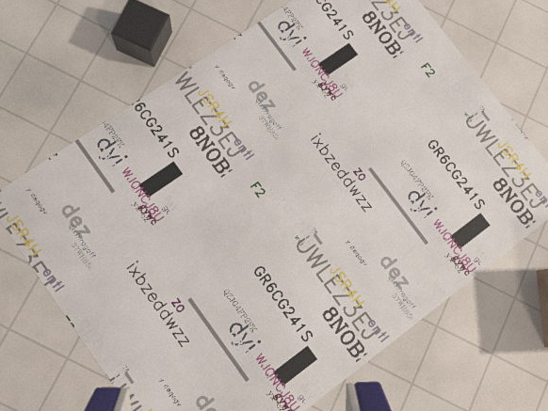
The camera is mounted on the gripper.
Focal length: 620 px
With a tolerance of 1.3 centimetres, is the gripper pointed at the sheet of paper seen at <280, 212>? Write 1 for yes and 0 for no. 0
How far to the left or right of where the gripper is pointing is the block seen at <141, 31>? Relative to the jaws, the side-to-side position of the block seen at <141, 31> is 6.4 centimetres to the left.
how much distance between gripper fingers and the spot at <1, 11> Distance from the claw tips to the spot at <1, 11> is estimated at 31.4 centimetres.
